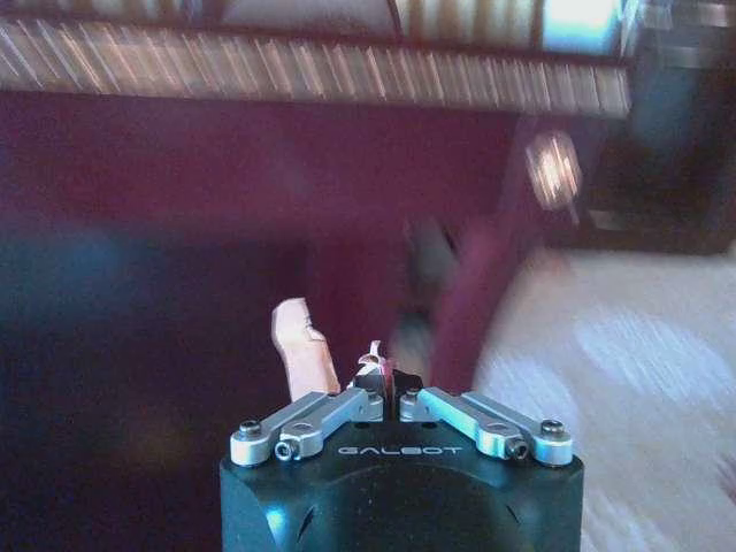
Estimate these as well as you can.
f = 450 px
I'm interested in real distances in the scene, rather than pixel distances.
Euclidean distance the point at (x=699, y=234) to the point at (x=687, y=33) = 0.8 m
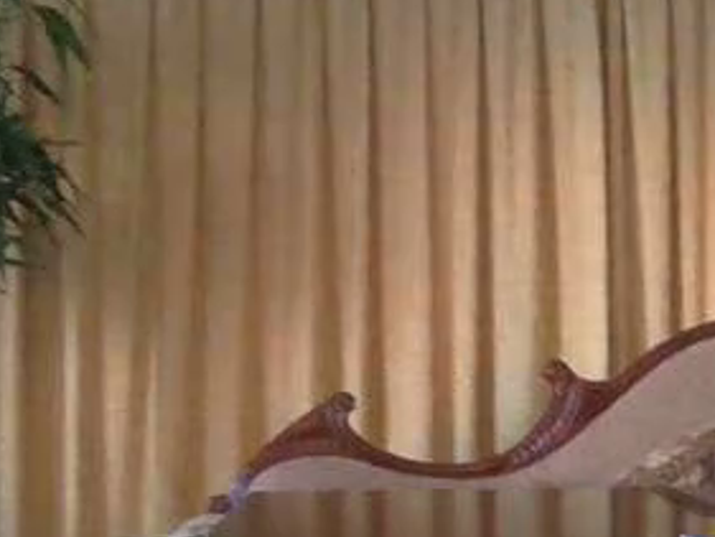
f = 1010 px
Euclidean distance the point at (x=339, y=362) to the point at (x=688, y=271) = 1.2 m
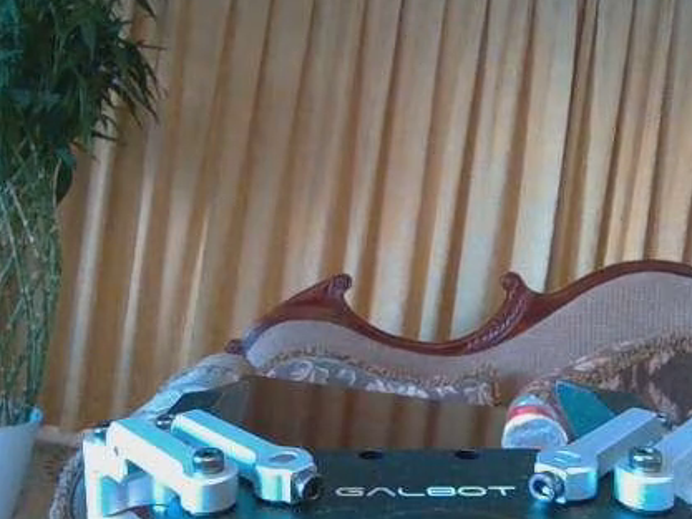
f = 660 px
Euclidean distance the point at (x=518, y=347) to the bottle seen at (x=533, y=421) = 1.5 m
